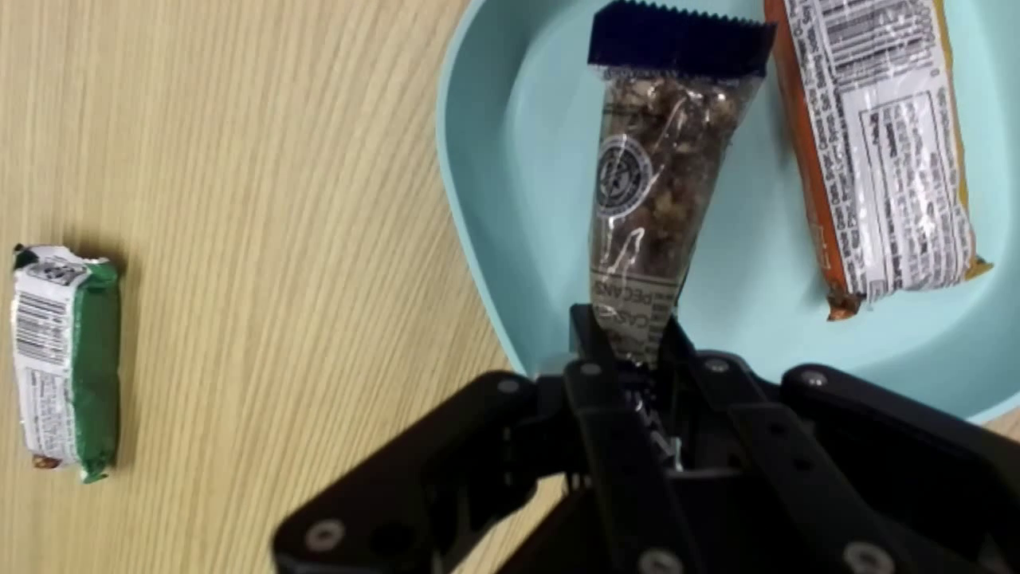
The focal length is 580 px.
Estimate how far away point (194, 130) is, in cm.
25.2
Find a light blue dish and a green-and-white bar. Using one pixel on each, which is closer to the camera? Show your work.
Light blue dish: pixel (550, 160), depth ≈ 21.7 cm
Green-and-white bar: pixel (64, 359), depth ≈ 27.0 cm
Compare the depths: 21.7 < 27.0
Answer: light blue dish
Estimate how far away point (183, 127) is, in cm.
25.3
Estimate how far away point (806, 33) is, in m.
0.162
